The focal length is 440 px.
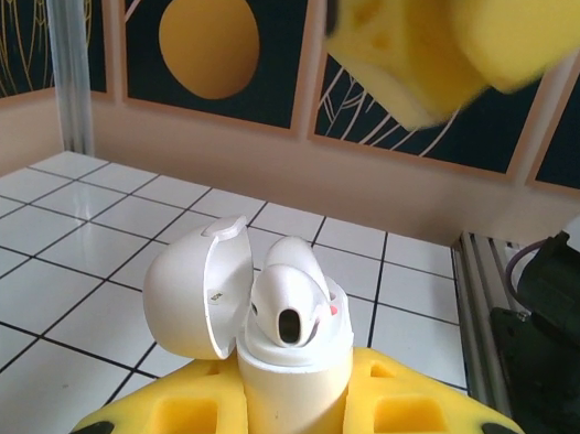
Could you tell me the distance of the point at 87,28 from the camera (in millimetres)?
749

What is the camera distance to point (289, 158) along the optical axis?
757 mm

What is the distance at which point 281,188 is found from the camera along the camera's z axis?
0.781 m

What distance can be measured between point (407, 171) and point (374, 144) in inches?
2.74

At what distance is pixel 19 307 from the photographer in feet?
1.417

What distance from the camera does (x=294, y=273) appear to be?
3.00 inches

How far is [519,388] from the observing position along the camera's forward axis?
424 mm

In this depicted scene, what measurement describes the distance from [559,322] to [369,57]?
38.1 centimetres

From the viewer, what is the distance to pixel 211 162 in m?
0.795

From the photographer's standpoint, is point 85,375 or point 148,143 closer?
point 85,375

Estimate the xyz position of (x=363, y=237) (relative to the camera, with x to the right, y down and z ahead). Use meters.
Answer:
(0.111, 0.031, 0.667)

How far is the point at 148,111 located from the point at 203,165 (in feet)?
0.456

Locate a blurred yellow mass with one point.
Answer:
(450, 17)

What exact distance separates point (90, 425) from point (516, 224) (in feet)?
2.482

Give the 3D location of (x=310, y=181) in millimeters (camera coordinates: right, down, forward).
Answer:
(35, -62, 764)

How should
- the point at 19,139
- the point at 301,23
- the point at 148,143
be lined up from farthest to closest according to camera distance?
the point at 148,143
the point at 19,139
the point at 301,23

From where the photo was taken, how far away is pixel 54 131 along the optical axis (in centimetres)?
78.9

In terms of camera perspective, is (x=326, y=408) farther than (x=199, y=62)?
No
